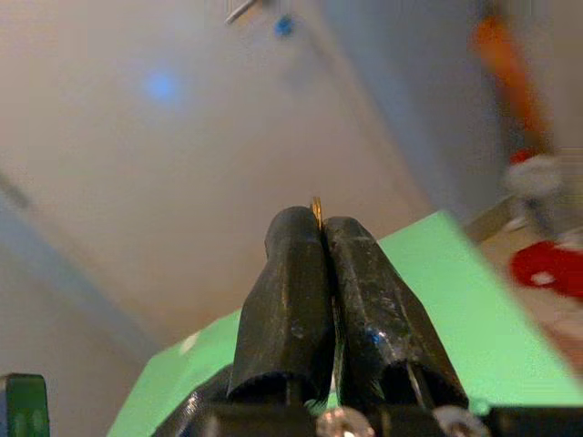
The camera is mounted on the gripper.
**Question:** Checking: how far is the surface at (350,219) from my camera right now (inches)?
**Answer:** 3.5

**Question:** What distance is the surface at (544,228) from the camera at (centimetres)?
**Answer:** 87.4

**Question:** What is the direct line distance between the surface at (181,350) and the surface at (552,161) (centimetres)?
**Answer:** 88.3

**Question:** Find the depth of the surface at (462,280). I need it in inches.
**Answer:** 15.7

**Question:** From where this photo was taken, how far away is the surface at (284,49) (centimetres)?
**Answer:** 83.7

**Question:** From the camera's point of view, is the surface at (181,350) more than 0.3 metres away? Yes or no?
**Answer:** Yes

